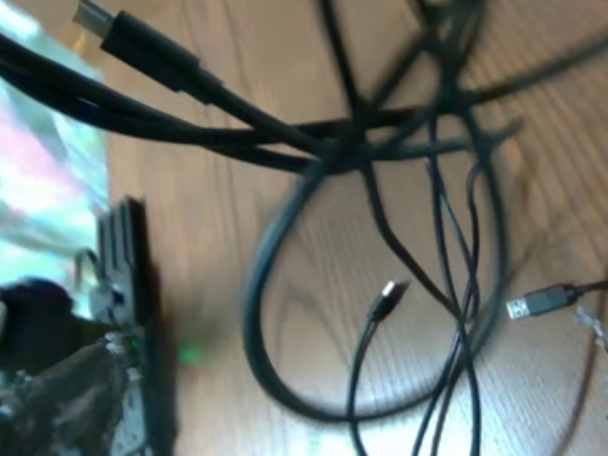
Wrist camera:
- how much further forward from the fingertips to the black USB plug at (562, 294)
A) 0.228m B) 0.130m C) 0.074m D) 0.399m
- A
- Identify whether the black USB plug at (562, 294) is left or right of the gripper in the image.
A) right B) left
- A
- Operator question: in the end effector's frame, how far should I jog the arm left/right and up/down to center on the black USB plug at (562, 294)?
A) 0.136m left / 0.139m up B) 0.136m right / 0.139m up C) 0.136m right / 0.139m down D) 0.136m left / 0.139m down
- C
